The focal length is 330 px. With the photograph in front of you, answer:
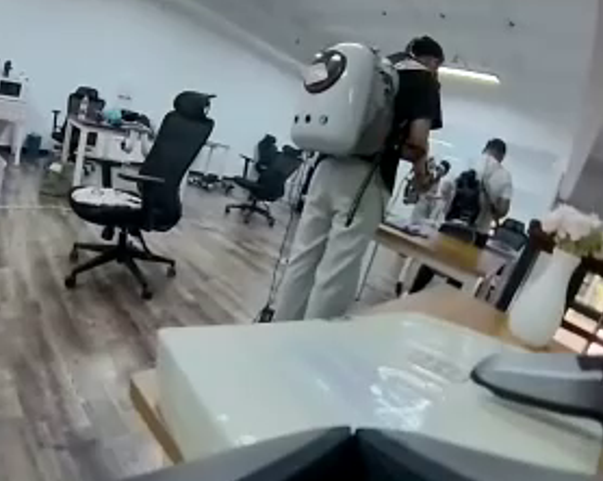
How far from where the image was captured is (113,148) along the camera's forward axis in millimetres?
4437

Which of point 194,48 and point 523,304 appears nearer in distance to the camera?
point 523,304

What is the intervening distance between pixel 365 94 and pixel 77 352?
149.5cm

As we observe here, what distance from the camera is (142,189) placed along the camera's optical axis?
1.612 m

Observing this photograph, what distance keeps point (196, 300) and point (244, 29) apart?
4.893 m

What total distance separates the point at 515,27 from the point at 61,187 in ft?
18.220

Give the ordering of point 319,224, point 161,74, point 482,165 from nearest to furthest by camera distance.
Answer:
point 319,224, point 482,165, point 161,74

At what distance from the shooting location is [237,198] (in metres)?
5.065

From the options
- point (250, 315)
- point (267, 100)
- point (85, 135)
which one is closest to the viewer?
point (250, 315)

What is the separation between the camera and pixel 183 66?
500.6cm

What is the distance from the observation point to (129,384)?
115.0 cm

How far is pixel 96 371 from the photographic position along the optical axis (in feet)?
3.810

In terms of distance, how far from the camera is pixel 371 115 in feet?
3.538

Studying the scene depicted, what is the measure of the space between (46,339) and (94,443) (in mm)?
602

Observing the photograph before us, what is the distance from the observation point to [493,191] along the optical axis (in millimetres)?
2160

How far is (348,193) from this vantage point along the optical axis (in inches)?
49.20

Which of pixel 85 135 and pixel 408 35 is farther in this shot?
pixel 408 35

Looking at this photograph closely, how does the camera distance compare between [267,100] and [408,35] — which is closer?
[408,35]

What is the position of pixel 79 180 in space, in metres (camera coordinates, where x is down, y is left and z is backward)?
(-0.564, 2.040, -2.788)

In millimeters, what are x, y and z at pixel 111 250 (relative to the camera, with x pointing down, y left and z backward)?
(44, 1109, -1825)

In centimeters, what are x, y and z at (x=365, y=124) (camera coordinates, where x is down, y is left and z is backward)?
(-39.5, -20.8, -106.9)

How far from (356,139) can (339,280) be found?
0.548 meters

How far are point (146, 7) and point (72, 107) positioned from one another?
190.0cm
